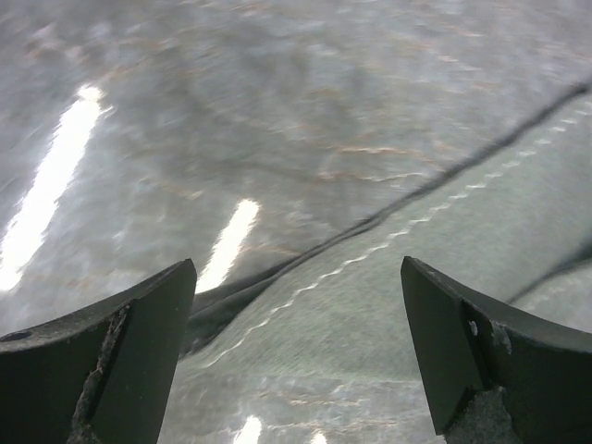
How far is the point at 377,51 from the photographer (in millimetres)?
252

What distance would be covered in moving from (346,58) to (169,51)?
114 mm

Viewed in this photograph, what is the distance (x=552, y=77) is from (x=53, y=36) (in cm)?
38.6

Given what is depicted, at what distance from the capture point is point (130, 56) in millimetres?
196

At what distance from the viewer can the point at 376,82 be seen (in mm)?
258

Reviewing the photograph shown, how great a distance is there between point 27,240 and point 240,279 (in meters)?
0.128

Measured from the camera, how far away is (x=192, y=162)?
224 millimetres

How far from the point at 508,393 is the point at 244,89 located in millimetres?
206

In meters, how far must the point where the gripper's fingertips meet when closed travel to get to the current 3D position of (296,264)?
0.124

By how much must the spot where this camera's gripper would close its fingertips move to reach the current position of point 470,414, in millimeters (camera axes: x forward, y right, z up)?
(-59, 44, -30)

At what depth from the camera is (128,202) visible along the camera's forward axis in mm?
215

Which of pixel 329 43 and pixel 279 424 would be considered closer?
pixel 329 43

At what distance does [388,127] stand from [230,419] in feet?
0.854

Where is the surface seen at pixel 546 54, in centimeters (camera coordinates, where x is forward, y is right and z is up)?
(31.7, 21.6, 15.0)

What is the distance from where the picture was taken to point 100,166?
20.4 centimetres

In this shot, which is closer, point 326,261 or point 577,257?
point 326,261

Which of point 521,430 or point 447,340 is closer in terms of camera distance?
point 521,430

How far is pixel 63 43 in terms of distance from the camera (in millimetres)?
183

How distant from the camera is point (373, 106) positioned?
0.262 metres

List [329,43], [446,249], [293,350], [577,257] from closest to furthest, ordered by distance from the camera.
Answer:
1. [329,43]
2. [293,350]
3. [446,249]
4. [577,257]

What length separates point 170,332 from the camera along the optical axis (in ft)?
0.404

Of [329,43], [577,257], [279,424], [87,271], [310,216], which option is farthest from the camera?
[577,257]

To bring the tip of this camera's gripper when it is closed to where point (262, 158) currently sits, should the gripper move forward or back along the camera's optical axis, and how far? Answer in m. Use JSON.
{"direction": "forward", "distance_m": 0.091}

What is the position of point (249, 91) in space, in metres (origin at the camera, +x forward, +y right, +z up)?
(0.225, -0.032, 0.083)

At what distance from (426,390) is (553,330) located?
0.058 metres

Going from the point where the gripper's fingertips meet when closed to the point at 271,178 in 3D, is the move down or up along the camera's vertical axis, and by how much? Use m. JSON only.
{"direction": "up", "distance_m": 0.049}

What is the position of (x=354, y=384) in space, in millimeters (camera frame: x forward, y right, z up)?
(333, 49, -149)
